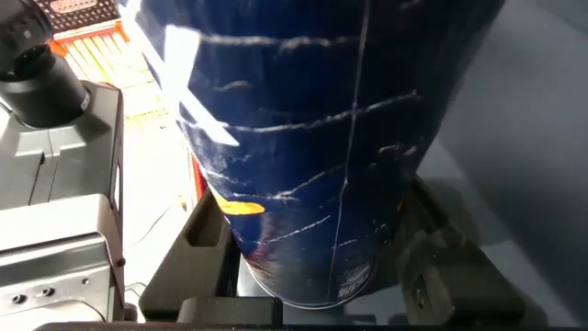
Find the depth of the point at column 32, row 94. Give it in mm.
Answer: 342 millimeters
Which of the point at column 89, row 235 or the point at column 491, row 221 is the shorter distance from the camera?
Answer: the point at column 491, row 221
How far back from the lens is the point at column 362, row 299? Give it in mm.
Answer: 145 millimeters
